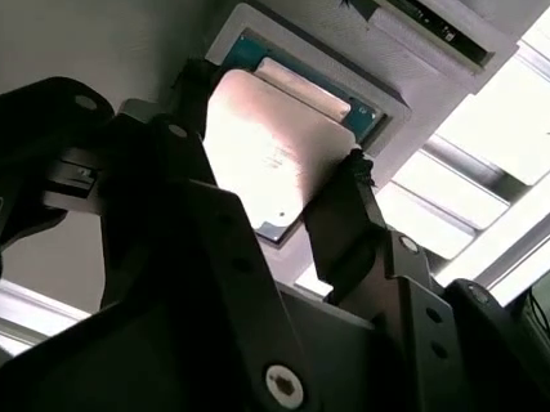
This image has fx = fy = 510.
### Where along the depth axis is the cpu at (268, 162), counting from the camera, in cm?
Its depth is about 14.3 centimetres.

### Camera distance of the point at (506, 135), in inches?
6.9 inches.

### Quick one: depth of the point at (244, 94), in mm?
Around 132 millimetres.

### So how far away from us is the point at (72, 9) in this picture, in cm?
Close to 13.1 centimetres.

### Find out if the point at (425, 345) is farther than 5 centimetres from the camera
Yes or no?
yes

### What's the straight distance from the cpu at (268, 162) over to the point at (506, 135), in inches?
It comes to 3.3 inches.

